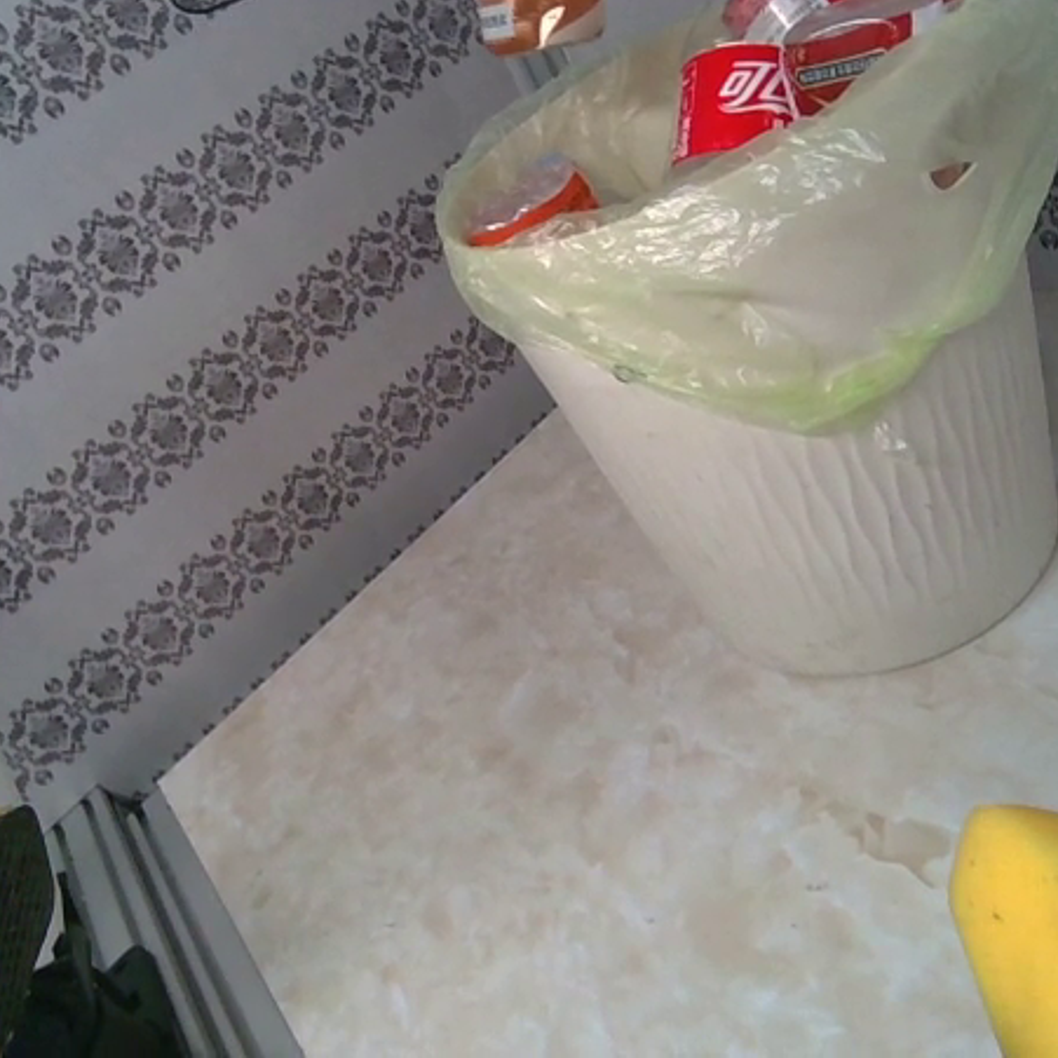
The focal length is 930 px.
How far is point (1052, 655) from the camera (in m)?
0.46
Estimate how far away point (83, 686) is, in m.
0.78
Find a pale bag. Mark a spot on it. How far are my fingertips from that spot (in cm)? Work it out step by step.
Where the fingertips would meet: pixel (501, 853), depth ≈ 9.3 cm
Pale bag: pixel (780, 285), depth ≈ 33.1 cm
Ahead = object depth − fingertip depth = 33.1 − 9.3 = 23.8 cm
Right of the fingertips ≈ 10.2 cm
Down from the fingertips ≈ -11.4 cm
Total distance = √(ahead² + right² + down²) = √(23.8² + 10.2² + (-11.4)²) = 28.3 cm
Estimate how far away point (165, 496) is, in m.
0.78
